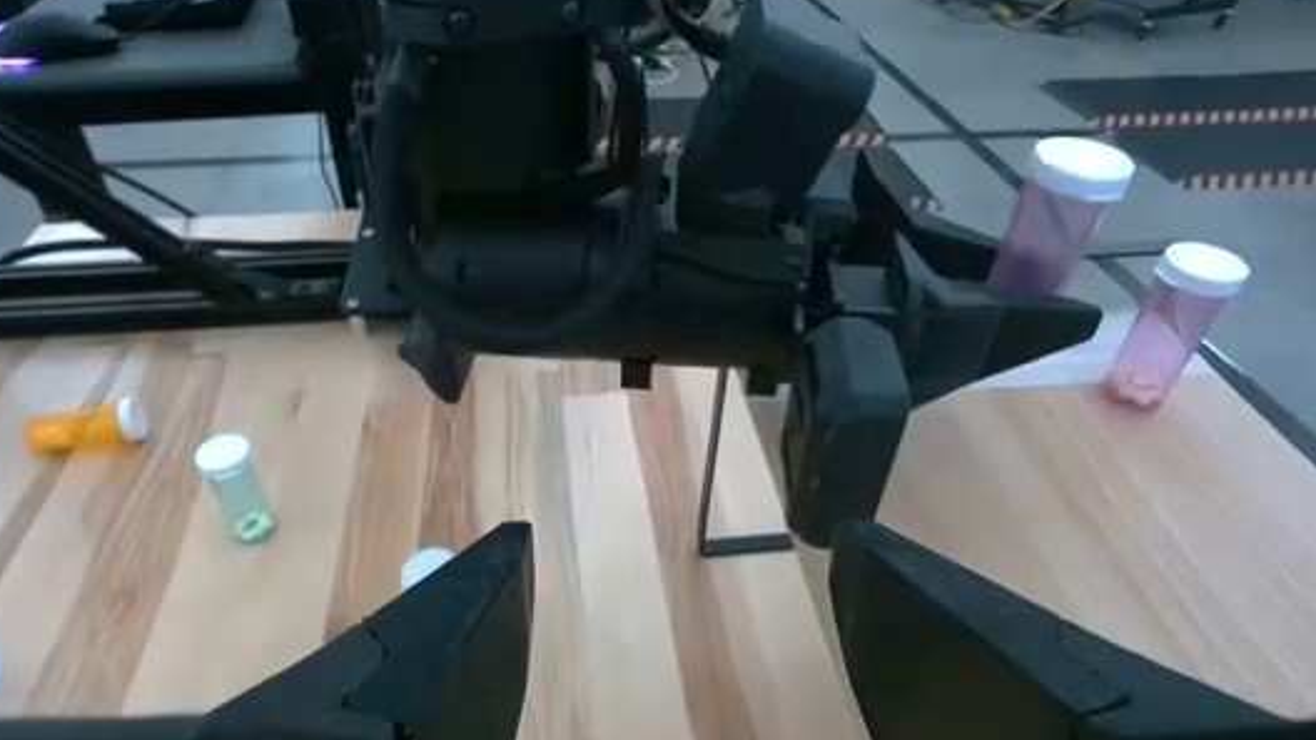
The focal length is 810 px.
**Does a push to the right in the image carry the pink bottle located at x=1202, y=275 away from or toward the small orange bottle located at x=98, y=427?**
Away from

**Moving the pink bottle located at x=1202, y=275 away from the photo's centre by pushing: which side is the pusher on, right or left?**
Left

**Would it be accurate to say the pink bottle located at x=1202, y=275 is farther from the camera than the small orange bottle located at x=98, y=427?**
No

